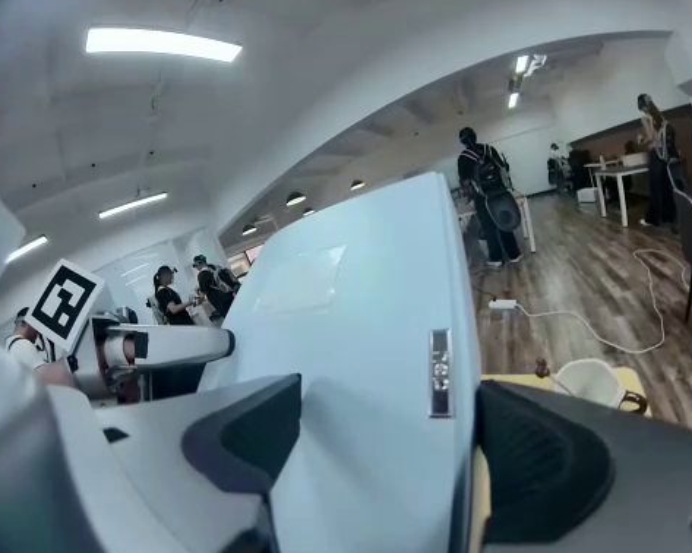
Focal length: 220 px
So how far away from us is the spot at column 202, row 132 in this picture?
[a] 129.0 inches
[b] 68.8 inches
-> a
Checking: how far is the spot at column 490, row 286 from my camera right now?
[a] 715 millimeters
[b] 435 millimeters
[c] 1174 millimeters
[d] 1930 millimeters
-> d
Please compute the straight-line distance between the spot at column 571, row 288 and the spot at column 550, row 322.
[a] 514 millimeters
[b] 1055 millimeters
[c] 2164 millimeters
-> a
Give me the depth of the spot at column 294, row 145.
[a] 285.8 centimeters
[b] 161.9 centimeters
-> a
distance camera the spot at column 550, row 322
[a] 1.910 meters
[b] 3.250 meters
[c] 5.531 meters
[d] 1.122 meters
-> d
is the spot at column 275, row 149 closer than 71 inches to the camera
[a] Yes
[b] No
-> b
